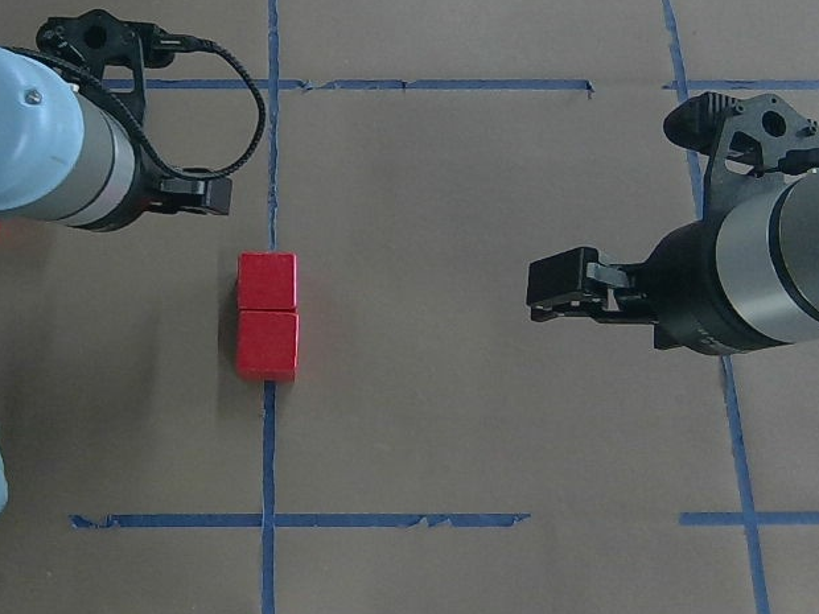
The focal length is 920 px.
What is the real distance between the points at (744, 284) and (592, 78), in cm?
49.4
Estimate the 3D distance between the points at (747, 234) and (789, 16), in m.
0.602
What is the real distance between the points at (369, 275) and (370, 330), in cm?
5.0
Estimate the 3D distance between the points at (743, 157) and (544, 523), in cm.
39.2
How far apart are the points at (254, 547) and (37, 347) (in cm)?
25.1
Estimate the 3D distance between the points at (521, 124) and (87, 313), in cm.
44.3
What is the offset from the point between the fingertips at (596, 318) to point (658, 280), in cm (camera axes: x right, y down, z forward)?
-0.8, -3.8, -12.7
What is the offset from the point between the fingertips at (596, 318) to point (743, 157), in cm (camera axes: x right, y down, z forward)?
3.5, -10.5, -13.3
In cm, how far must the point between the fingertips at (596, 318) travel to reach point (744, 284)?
19.6
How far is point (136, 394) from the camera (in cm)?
79.3
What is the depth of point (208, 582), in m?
0.739
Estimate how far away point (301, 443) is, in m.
0.782
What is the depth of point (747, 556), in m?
0.753
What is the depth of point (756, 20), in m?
0.931
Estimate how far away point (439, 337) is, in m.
0.815
